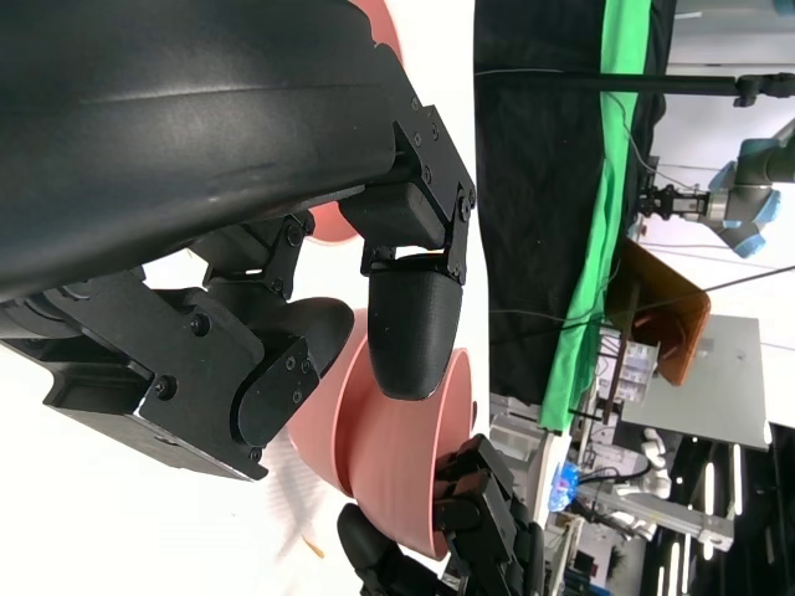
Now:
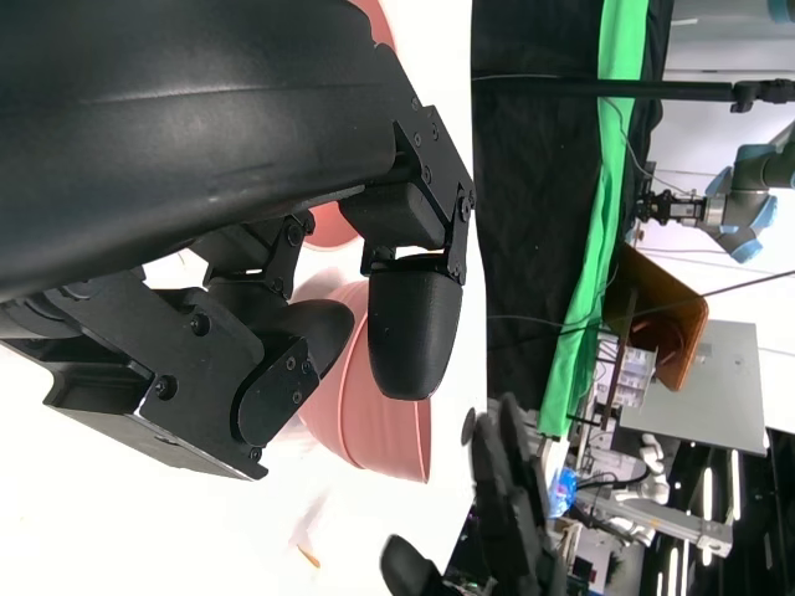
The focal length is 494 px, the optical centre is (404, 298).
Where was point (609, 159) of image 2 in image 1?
[611, 154]
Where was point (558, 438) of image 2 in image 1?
[560, 433]
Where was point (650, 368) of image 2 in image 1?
[652, 362]
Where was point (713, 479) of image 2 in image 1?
[715, 474]
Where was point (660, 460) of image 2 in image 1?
[661, 454]
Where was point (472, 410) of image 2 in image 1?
[474, 404]
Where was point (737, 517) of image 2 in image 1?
[738, 511]
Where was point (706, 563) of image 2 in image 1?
[707, 557]
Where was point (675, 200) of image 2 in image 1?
[678, 195]
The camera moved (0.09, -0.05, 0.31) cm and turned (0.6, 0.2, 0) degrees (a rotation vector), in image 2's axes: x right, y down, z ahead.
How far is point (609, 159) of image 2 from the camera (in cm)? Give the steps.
Match in image 1: (611, 154)
Lens distortion: small
With the camera's turn undone = (611, 154) rotated by (-0.6, -0.2, 0) degrees = (608, 160)
Parallax in x = 608 - 609 = -1 px, too small to triangulate
Depth by eye ≈ 79.5 cm
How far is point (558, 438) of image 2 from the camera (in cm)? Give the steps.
Match in image 1: (560, 433)
Lens distortion: small
With the camera's turn undone = (560, 433) rotated by (-0.6, -0.2, 0) degrees = (559, 438)
Parallax in x = 559 - 558 = 1 px, too small to triangulate
Depth by eye ≈ 116.2 cm
